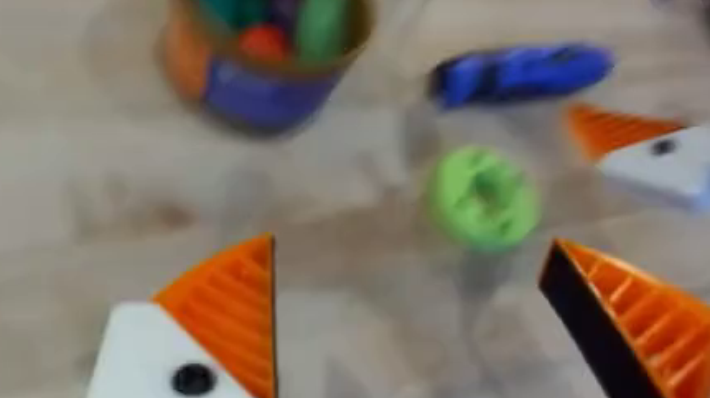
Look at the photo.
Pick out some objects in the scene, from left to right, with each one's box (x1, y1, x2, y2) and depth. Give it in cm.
- red marker: [239, 23, 290, 61]; 41.5 cm
- green marker: [427, 146, 539, 252]; 48.3 cm

